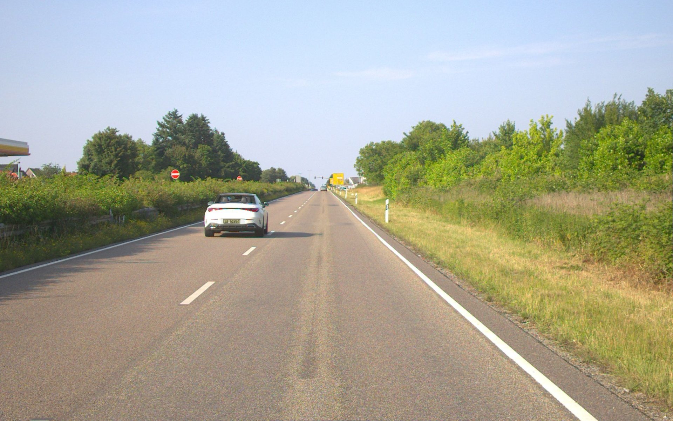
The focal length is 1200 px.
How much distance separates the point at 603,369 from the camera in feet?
35.2

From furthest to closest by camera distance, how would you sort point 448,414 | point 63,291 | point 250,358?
point 63,291 → point 250,358 → point 448,414

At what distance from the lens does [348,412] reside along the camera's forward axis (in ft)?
27.4

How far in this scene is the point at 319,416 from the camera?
815 centimetres

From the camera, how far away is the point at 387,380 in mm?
9679

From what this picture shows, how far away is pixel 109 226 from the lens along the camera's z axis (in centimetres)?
3370

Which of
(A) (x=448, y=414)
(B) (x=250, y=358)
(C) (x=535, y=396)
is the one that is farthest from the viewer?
(B) (x=250, y=358)

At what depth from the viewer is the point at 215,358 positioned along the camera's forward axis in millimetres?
10965

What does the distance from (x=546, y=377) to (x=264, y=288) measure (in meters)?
9.24

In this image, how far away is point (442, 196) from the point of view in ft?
252

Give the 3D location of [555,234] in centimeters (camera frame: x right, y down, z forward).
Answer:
(668, 84, 3633)

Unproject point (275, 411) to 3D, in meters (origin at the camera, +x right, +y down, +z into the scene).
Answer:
(-0.41, 1.41, 8.32)

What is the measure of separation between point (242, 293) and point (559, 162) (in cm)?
6270

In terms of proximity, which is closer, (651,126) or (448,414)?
(448,414)

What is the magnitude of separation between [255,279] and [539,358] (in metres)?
9.65

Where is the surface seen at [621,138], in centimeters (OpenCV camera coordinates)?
(1600, -373, 6684)

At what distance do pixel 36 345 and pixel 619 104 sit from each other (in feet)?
205

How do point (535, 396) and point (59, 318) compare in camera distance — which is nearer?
point (535, 396)

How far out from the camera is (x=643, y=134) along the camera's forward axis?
66494 mm

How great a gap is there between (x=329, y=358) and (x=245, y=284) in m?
8.30

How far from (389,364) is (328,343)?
59.4 inches

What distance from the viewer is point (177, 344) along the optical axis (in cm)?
1176
